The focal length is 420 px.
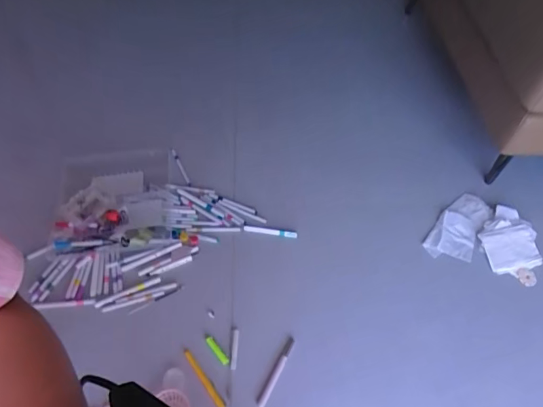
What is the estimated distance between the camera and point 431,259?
3.331 feet

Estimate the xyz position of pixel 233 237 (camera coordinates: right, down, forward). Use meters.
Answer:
(-0.088, 0.078, 0.987)

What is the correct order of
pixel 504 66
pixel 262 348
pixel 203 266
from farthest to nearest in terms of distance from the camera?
1. pixel 504 66
2. pixel 203 266
3. pixel 262 348

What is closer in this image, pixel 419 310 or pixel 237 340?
pixel 237 340

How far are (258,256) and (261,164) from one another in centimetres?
21.8

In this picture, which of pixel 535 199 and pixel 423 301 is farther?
pixel 535 199

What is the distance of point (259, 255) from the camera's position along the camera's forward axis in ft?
3.193

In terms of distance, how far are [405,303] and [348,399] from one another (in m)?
0.300

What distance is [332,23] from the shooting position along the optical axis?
2.383ft

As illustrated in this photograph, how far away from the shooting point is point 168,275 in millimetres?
929

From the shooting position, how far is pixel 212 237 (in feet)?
3.239

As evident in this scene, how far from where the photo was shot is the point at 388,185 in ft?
4.323

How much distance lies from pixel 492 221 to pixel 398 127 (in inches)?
14.69

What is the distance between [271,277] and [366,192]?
1.595 ft

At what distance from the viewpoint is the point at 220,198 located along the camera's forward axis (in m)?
1.052

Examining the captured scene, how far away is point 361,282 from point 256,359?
308mm

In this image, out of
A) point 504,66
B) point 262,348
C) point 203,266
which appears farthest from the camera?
point 504,66

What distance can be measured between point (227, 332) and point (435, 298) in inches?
19.76

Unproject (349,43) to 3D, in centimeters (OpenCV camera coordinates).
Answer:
(16.4, -33.7, 89.5)

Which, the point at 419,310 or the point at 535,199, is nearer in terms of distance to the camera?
the point at 419,310

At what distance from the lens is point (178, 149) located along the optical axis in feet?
3.558

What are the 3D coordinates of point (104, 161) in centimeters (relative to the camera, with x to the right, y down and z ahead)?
(-44.6, -11.3, 113.0)

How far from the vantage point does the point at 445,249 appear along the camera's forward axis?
1014mm
